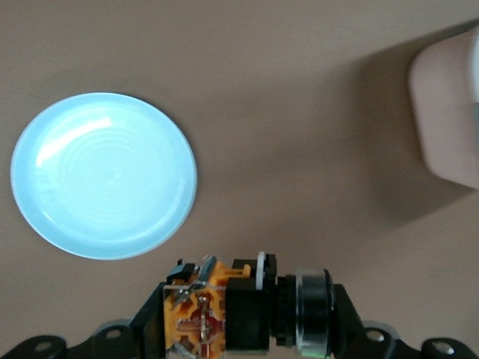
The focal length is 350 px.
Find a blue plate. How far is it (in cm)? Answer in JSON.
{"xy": [104, 168], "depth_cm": 38.4}
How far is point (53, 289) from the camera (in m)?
0.40
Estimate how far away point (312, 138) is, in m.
0.46
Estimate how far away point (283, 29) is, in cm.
42.6
